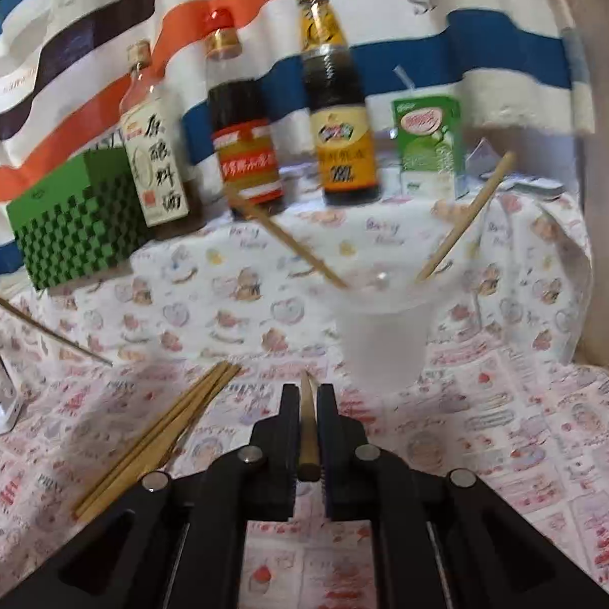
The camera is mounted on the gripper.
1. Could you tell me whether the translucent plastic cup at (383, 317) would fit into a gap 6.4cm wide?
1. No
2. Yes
1. No
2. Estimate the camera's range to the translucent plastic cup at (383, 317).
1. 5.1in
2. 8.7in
2. 8.7in
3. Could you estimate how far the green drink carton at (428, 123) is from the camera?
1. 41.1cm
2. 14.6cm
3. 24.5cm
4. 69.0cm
3. 24.5cm
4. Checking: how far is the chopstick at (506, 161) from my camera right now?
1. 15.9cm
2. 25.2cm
1. 15.9cm
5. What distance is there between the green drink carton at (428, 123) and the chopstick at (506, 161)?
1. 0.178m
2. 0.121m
2. 0.121m
